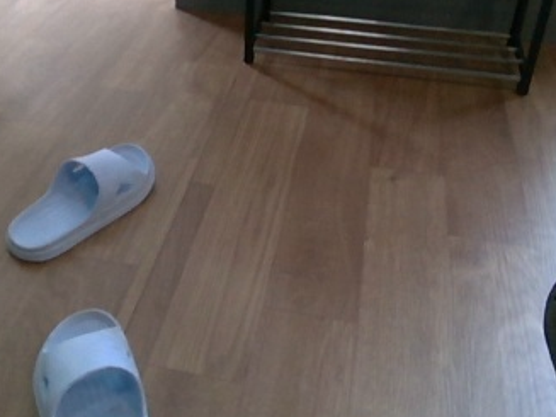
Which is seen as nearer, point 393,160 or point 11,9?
point 393,160

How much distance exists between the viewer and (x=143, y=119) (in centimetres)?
108.1

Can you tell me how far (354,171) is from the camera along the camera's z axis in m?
1.01

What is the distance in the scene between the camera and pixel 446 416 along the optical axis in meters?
0.69

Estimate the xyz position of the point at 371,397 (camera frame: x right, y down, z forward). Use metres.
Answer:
(0.091, 0.186, 0.705)

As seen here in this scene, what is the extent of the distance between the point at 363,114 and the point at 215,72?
11.34 inches

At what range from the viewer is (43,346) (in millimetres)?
669

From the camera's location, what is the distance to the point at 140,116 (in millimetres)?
1090

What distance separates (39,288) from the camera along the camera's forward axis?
2.568ft

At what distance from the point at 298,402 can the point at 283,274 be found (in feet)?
0.57

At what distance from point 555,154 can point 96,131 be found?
27.92 inches

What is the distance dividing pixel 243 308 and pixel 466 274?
0.27 m

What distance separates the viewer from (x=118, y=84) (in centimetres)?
116.8

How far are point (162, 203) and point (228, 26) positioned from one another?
61.3cm

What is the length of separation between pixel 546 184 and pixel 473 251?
20.7 cm

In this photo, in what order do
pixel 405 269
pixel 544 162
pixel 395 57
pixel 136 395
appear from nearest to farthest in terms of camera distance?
pixel 136 395 → pixel 405 269 → pixel 544 162 → pixel 395 57

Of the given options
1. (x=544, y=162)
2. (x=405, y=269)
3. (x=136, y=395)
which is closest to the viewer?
(x=136, y=395)

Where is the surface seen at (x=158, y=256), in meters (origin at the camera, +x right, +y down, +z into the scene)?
(-0.148, 0.058, 0.841)

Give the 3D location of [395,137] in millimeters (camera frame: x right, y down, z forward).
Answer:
(183, -115, 1088)

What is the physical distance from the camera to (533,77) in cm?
127.5

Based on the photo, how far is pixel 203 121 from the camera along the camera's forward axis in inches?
42.93

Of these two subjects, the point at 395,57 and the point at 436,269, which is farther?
the point at 395,57

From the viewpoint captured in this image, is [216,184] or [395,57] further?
[395,57]
